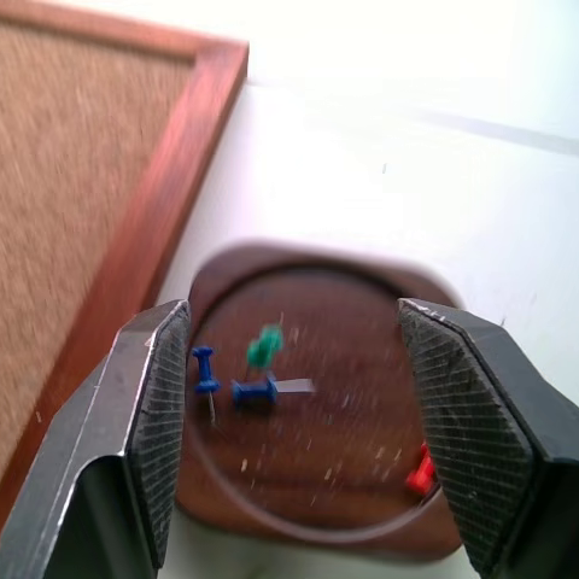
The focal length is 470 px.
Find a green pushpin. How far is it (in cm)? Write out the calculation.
Location: (261, 350)
Edges: (251, 367), (279, 327)
Size in pixels = √((279 − 251)² + (367 − 327)²) = 49 px
Real size ≈ 1.6 cm
Depth = focal length × real size ÷ size in pixels = 470 × 1.6 ÷ 49 = 15.3 cm
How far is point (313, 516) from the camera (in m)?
0.123
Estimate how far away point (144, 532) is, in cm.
6.6
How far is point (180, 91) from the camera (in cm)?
19.6
